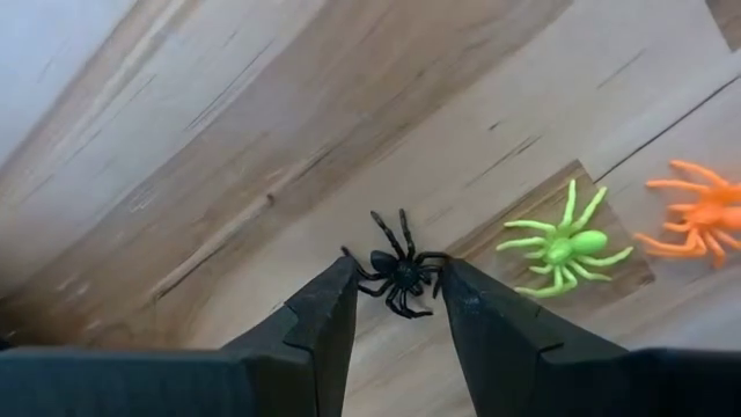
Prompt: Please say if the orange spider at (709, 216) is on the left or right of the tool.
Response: It's right for the orange spider at (709, 216).

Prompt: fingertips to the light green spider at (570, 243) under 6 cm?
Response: Yes.

